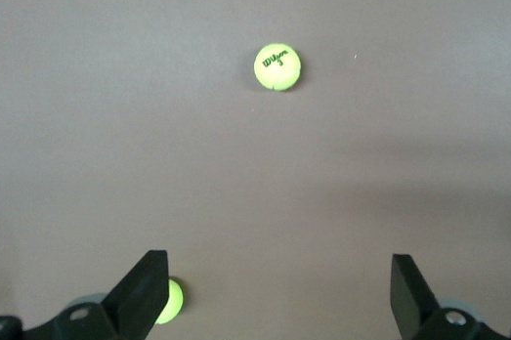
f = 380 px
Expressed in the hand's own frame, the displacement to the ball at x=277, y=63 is 2.8 cm to the left, 12.6 cm up and 39.2 cm forward.
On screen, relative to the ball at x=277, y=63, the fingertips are lower.
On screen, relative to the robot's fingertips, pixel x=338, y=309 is lower.
